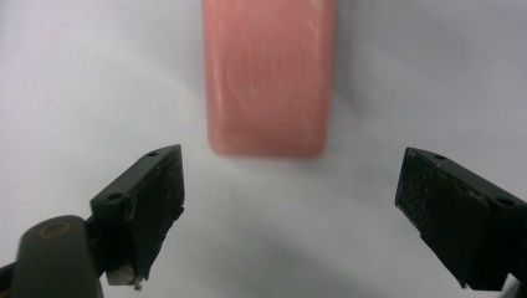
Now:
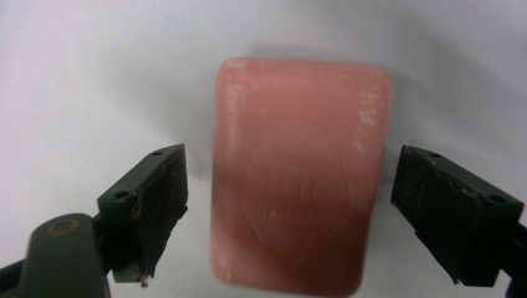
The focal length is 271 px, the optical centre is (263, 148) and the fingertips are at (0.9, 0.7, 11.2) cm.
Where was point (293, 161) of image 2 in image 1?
[263, 43]
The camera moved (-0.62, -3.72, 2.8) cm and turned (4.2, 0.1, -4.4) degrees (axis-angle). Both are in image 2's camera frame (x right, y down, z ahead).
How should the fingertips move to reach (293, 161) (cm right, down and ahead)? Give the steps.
Match in image 1: (263, 43)
Lens distortion: small
Corrected for the turn = (263, 43) rotated by (-4.2, -0.1, 4.4) degrees = (270, 66)
Shift in y = 66 − 161 = -95 px
Pixels from centre = 66 − 148 = -82 px
Depth = (focal length × move down − pixels from centre × move ahead) ÷ shift = (271 × (-3.72) − (-82) × 2.8) ÷ (-95) = (-1008.12 − (-229.6)) ÷ (-95) = -778.52 ÷ (-95) = 8.2 cm
Right of the camera = (x − centre x) × depth ÷ focal length = (293 − 263) × 8.2 ÷ 271 = 0.9 cm
Down from the camera = (y − centre y) × depth ÷ focal length = (161 − 148) × 8.2 ÷ 271 = 0.4 cm
From the fingertips = (right, down, depth) − fingertips = (0.9, 0.4, 8.2) − (0.9, 0.7, 11.2) = (0.0, -0.3, -3.0) cm
Between the fingers? maybe
